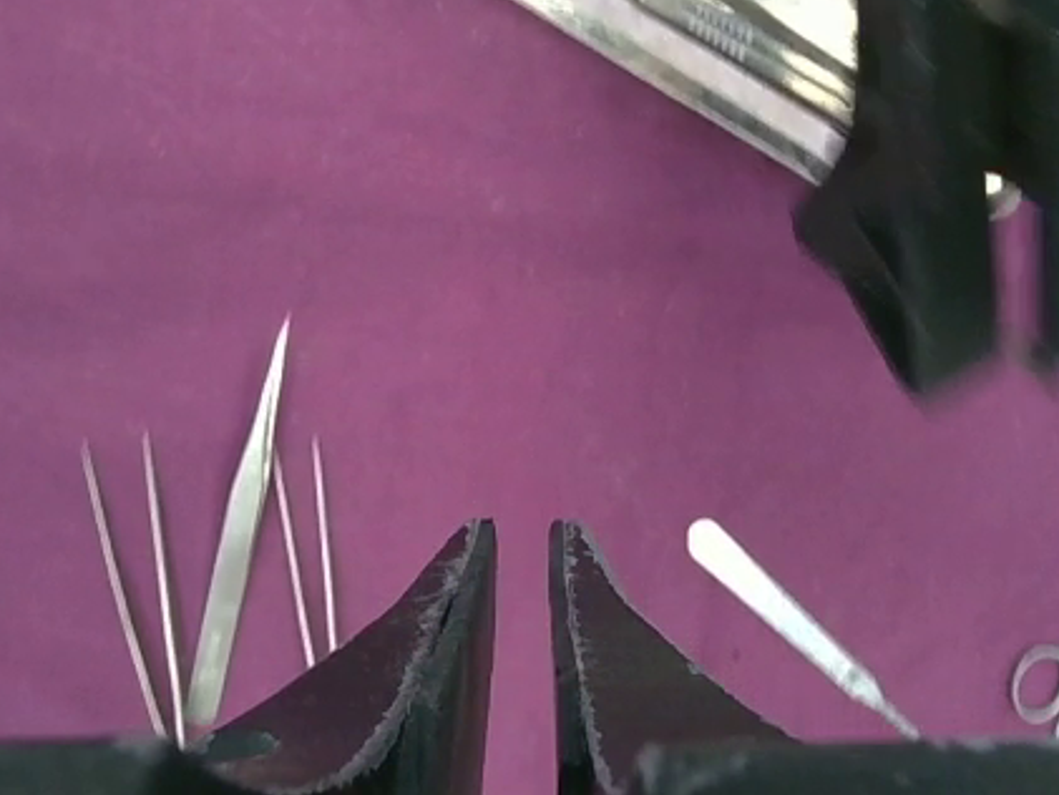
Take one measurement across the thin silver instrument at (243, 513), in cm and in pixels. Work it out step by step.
Actual span ≈ 13.3 cm
Edges: (198, 725), (285, 320)
Span in the image = sqrt((285 - 198)^2 + (725 - 320)^2) = 414 px
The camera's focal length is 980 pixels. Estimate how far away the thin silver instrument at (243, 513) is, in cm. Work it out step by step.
Distance from the camera = focal length * actual span / span in the image = 980 * 13.3 / 414 = 31.5 cm
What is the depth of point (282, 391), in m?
0.30
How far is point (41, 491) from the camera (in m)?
0.29
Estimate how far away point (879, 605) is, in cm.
35.2
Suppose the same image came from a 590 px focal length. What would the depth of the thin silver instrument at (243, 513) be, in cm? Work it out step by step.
Distance from the camera = focal length * actual span / span in the image = 590 * 13.3 / 414 = 19.0 cm
